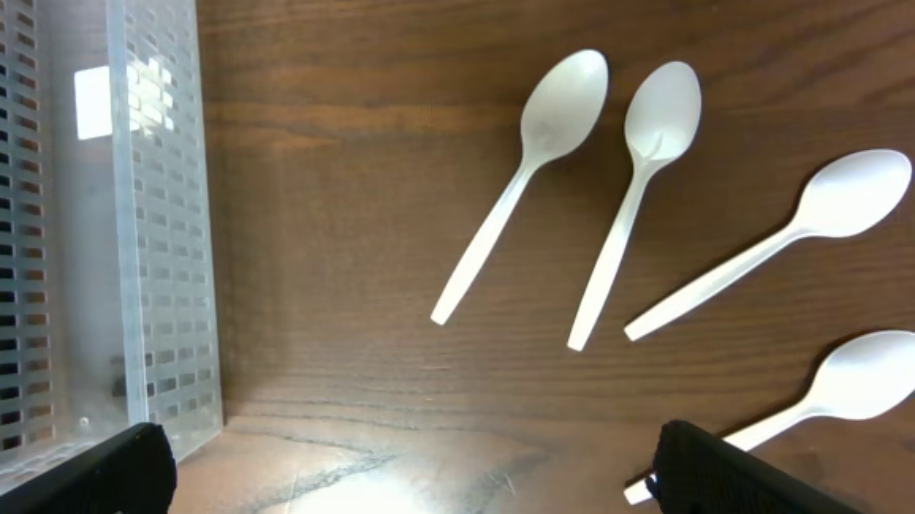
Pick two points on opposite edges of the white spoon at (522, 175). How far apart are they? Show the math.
True size ~ 17.0 cm
Edge pixels: (435, 322), (598, 50)
Size in the image = sqrt((598 - 435)**2 + (322 - 50)**2) = 317 px
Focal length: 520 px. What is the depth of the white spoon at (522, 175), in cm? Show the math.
Depth = focal length * true size / size in the image = 520 * 17.0 / 317 = 27.9 cm
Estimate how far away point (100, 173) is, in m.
0.316
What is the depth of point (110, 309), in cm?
31.1
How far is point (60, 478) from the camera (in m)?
0.070
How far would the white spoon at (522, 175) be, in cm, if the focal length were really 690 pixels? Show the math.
Depth = focal length * true size / size in the image = 690 * 17.0 / 317 = 37.0 cm
